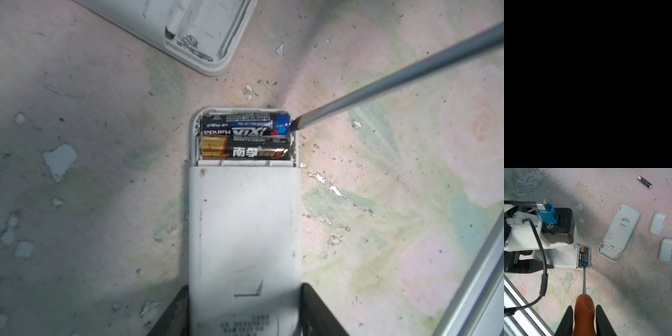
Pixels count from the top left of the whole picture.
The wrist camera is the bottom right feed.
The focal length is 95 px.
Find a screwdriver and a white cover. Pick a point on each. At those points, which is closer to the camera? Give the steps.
Screwdriver: pixel (584, 303), depth: about 8.4 cm
White cover: pixel (657, 224), depth: about 24.2 cm
Depths: 8.4 < 24.2
Answer: screwdriver
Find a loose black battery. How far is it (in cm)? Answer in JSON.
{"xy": [644, 181], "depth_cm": 24.9}
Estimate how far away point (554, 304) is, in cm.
22.5
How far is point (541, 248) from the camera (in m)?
0.090
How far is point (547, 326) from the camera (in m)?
0.222
